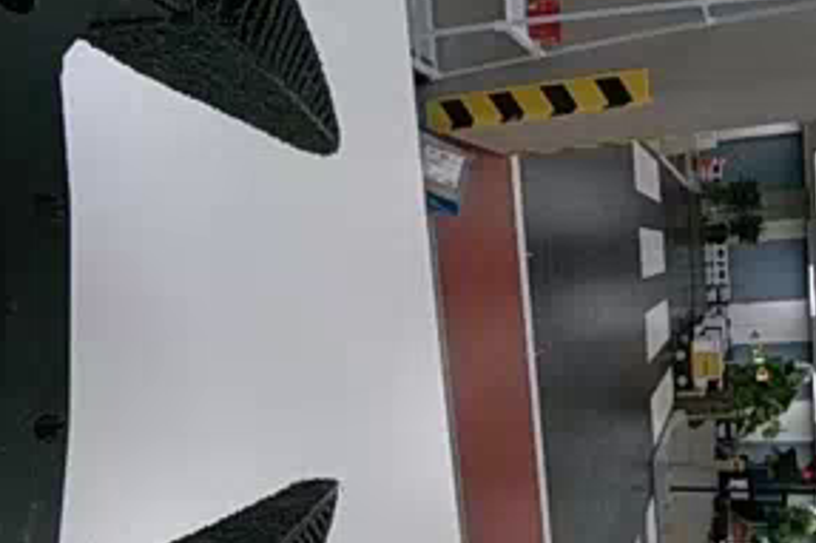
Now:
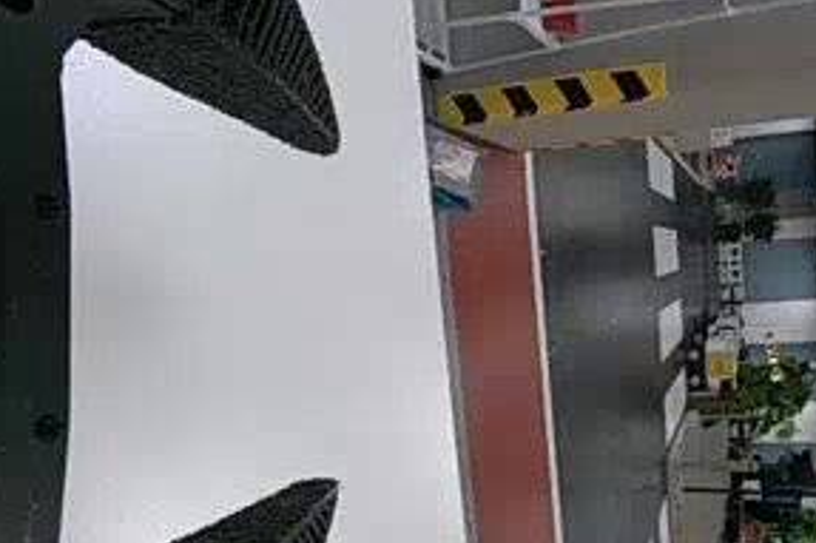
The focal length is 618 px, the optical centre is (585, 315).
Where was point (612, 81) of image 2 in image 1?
[596, 87]
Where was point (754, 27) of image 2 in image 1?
[734, 35]
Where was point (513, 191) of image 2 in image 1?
[500, 194]
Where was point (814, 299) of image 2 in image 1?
[800, 300]
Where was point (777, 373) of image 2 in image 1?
[763, 373]
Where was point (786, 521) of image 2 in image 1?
[773, 520]
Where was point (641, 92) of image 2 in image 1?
[624, 98]
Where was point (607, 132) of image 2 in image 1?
[592, 136]
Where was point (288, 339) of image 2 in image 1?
[301, 336]
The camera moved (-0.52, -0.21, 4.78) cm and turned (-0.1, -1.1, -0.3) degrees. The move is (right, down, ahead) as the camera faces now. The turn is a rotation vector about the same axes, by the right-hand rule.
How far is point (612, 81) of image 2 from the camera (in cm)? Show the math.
Match in image 1: (596, 87)
Lens distortion: small
With the camera's turn undone = (596, 87) rotated by (0.1, 1.1, 0.3) degrees = (609, 86)
Disparity in y = 86 - 81 = 5 px, too small to triangulate
Depth ≈ 199.3 cm
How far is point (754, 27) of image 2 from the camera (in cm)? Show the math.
Match in image 1: (734, 35)
Lens distortion: small
With the camera's turn undone = (734, 35) rotated by (0.1, 1.1, 0.3) degrees = (748, 33)
Disparity in x = 748 - 754 = -6 px, too small to triangulate
Depth ≈ 184.9 cm
